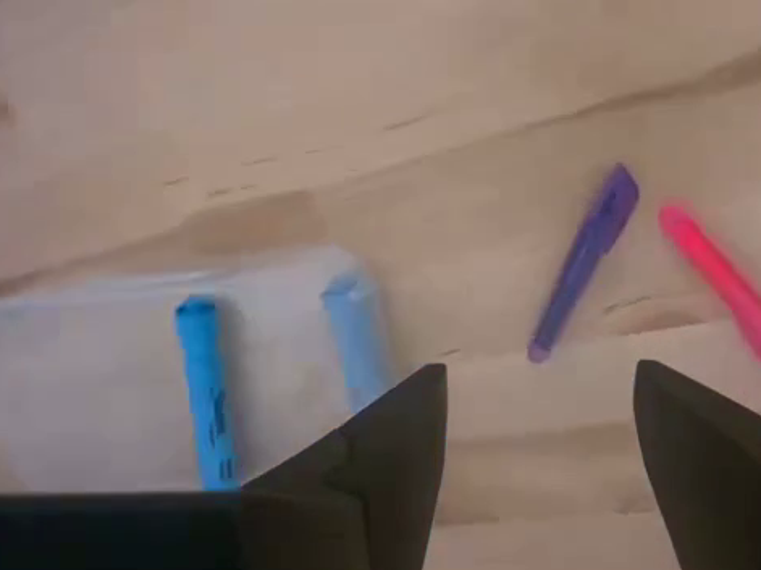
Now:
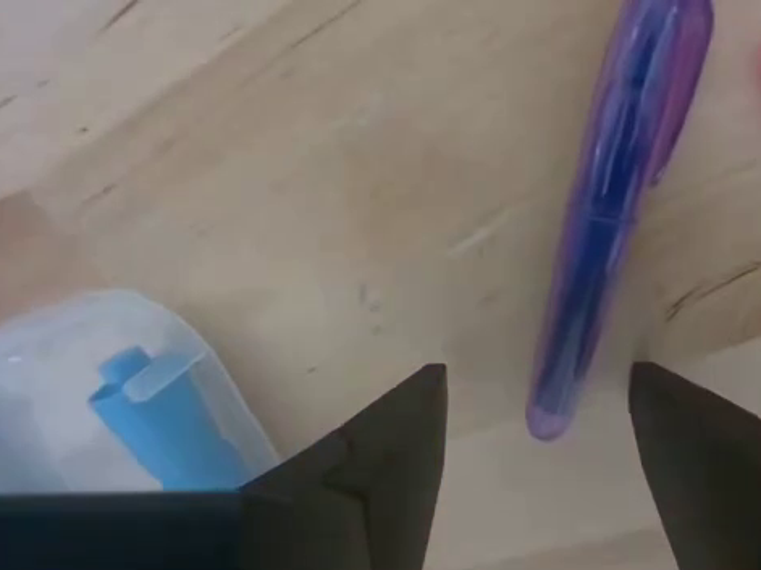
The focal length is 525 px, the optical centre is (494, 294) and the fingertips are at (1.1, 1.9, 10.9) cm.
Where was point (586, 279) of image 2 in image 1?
[569, 286]
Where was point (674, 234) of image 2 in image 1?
[611, 277]
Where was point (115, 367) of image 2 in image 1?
[331, 283]
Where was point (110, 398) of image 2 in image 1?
[331, 296]
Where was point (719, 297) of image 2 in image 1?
[628, 309]
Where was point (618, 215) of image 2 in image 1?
[587, 262]
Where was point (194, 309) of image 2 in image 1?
[374, 263]
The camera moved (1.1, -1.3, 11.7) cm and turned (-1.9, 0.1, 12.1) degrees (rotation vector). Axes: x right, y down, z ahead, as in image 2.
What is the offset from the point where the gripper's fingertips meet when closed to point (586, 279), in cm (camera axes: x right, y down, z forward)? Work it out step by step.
Match in image 1: (569, 286)
Lens distortion: small, but the parallax is too slight for a reliable depth
Depth by eye ≈ 9.6 cm
Right of the camera = (x - centre x) · depth / focal length = (586 - 494) · 9.6 / 525 = 1.7 cm
Down from the camera = (y - centre y) · depth / focal length = (279 - 294) · 9.6 / 525 = -0.3 cm
From the fingertips = (right, down, depth) - fingertips = (1.7, -0.3, 9.6) - (1.1, 1.9, 10.9) = (0.6, -2.2, -1.3) cm
Is that point where the fingertips would close? no
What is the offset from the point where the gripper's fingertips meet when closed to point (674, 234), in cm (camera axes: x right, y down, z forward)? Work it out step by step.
Match in image 1: (611, 277)
Lens distortion: small
With the camera's turn undone = (611, 277) rotated by (1.9, -0.1, -12.1) degrees = (602, 236)
Shift in x = 602 - 674 = -72 px
Pixels from centre = 602 - 494 = 108 px
Depth = (focal length · move right - pixels from centre · move ahead) / shift = (525 · 1.1 - 108 · 11.7) / (-72) = (577.5 - 1263.6) / (-72) = -686.1 / (-72) = 9.5 cm
Right of the camera = (x - centre x) · depth / focal length = (674 - 494) · 9.5 / 525 = 3.3 cm
Down from the camera = (y - centre y) · depth / focal length = (234 - 294) · 9.5 / 525 = -1.1 cm
From the fingertips = (right, down, depth) - fingertips = (3.3, -1.1, 9.5) - (1.1, 1.9, 10.9) = (2.2, -3.0, -1.4) cm
Is that point where the fingertips would close? no
